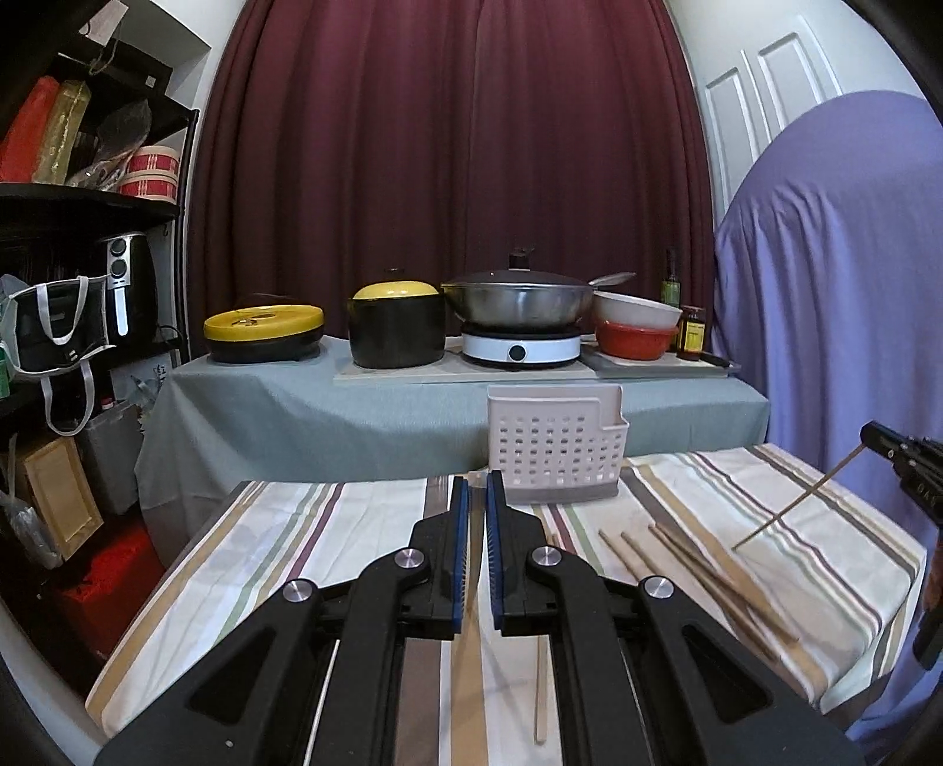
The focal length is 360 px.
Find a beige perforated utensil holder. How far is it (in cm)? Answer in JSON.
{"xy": [556, 451], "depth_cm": 44.2}
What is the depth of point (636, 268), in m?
1.071
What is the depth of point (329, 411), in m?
0.586
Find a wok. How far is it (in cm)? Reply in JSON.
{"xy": [519, 301], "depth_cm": 62.1}
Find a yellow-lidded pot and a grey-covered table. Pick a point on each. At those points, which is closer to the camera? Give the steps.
Yellow-lidded pot: at (396, 322), depth: about 68.0 cm
Grey-covered table: at (413, 407), depth: about 61.1 cm
Comparison: 61.1 < 68.0
Answer: grey-covered table
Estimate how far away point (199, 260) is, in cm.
84.4
